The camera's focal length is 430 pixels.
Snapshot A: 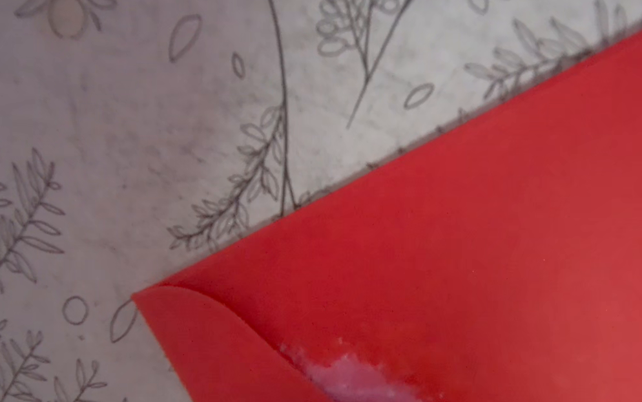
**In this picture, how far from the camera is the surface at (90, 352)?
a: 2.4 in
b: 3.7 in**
b

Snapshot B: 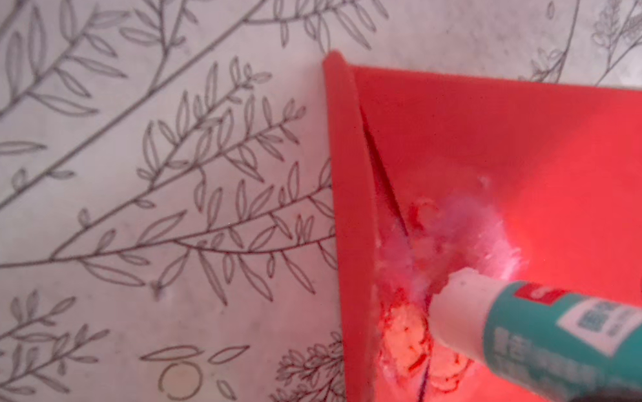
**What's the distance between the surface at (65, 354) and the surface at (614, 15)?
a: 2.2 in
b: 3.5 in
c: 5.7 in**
c

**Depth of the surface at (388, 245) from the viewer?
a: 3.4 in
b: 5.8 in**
a

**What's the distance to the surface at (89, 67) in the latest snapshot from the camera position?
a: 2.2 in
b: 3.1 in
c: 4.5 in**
b

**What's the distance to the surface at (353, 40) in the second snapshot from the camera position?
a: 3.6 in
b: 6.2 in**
a

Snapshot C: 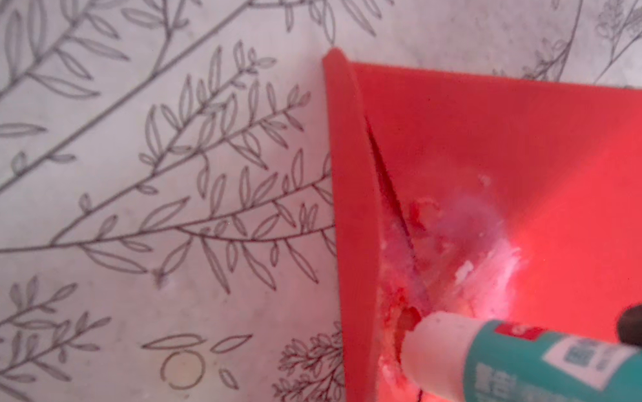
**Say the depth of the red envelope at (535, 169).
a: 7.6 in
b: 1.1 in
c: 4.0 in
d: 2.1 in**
c

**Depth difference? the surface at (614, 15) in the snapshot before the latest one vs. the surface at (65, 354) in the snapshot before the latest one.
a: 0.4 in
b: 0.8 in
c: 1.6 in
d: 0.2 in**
c

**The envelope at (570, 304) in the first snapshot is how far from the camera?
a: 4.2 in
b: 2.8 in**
b

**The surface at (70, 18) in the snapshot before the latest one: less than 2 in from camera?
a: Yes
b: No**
b

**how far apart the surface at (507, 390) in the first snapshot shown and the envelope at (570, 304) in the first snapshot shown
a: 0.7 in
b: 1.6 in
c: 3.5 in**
a

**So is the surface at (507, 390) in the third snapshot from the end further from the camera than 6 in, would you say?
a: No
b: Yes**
a

